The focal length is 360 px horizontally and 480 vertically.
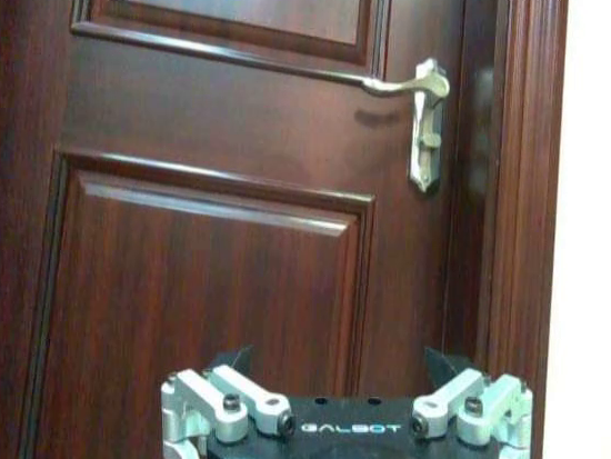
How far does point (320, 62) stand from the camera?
0.530 m

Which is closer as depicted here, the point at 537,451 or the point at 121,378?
the point at 537,451

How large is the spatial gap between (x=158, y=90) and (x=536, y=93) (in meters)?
0.491

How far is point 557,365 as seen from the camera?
0.429m

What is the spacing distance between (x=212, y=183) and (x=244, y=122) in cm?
7.9

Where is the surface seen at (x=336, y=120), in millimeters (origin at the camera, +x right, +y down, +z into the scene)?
(44, -118, 524)

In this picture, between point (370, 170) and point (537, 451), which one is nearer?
point (537, 451)

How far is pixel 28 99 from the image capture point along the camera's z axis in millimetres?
507

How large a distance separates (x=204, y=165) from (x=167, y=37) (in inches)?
5.82

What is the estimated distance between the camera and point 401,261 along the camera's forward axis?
514mm

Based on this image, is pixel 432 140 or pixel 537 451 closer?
pixel 537 451

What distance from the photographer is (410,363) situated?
19.90 inches

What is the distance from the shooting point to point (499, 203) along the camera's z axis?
1.371 ft

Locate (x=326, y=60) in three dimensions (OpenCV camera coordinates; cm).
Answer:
(3.0, -18.5, 53.1)

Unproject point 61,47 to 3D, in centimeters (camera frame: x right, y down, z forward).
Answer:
(-33.6, -18.8, 51.3)

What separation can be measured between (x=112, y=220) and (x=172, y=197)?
8.3 cm

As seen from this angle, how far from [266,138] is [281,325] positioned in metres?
0.198

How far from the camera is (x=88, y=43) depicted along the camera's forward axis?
51.5 centimetres

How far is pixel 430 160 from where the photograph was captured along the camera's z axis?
517 millimetres

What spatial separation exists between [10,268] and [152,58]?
282 mm

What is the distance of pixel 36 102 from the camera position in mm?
507
